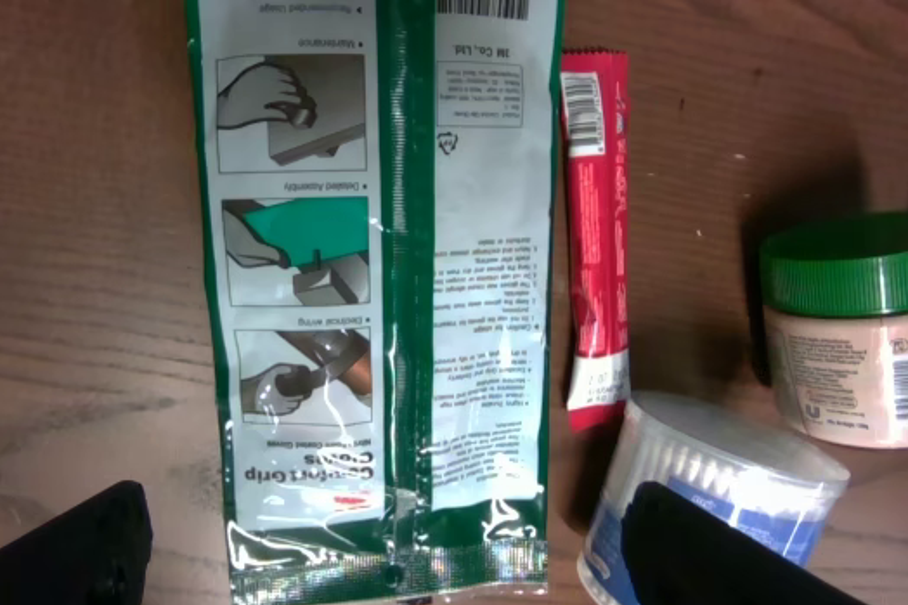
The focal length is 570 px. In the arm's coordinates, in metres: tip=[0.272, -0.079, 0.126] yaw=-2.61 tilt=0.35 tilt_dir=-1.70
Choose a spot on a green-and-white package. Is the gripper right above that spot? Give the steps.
Green-and-white package: pixel (378, 101)
Where the gripper would land: (314, 345)
Offset right in the image ≈ 0.023 m
Offset up in the image ≈ 0.086 m
Image right, in the arm's axes = (cos(yaw), sin(yaw)) = (cos(-2.61), sin(-2.61)) = (-0.862, -0.507)
Image up, in the arm's axes = (-sin(yaw), cos(yaw)) = (0.507, -0.862)
Move = offset right · image right + offset up · image up = 0.023 · (-0.862, -0.507) + 0.086 · (0.507, -0.862) = (0.024, -0.086) m
Goal = tip + move = (0.272, -0.079) + (0.024, -0.086) = (0.296, -0.165) m
Length of the move = √(0.024² + (-0.086)²) = 0.089 m
Lined up (within 0.02 m)? 0.089 ≥ 0.02, so no
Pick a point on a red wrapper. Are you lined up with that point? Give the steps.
Red wrapper: pixel (595, 70)
Where the gripper would land: (314, 345)
Offset right in the image ≈ 0.112 m
Offset up in the image ≈ 0.104 m
Image right, in the arm's axes = (cos(yaw), sin(yaw)) = (cos(-2.61), sin(-2.61)) = (-0.862, -0.507)
Image up, in the arm's axes = (-sin(yaw), cos(yaw)) = (0.507, -0.862)
Move = offset right · image right + offset up · image up = 0.112 · (-0.862, -0.507) + 0.104 · (0.507, -0.862) = (-0.044, -0.146) m
Goal = tip + move = (0.272, -0.079) + (-0.044, -0.146) = (0.228, -0.225) m
Length of the move = √((-0.044)² + (-0.146)²) = 0.152 m
Lined up (within 0.02 m)? 0.152 ≥ 0.02, so no
